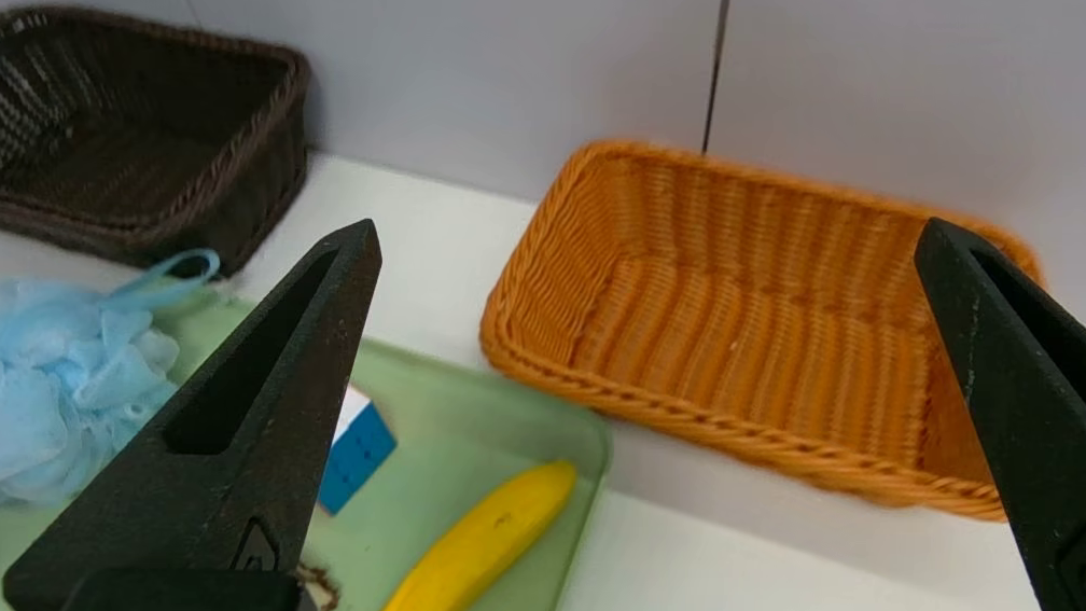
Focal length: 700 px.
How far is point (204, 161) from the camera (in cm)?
60.3
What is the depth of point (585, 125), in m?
0.489
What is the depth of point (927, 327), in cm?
46.9
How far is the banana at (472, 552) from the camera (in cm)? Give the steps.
Real span ≈ 3.4 cm
Endpoints: (449, 530), (497, 576)
Span in pixels = √((497 - 449)² + (576 - 530)²) = 66 px
Distance from the camera = focal length · real span / span in pixels = 700 · 3.4 / 66 = 36.1 cm
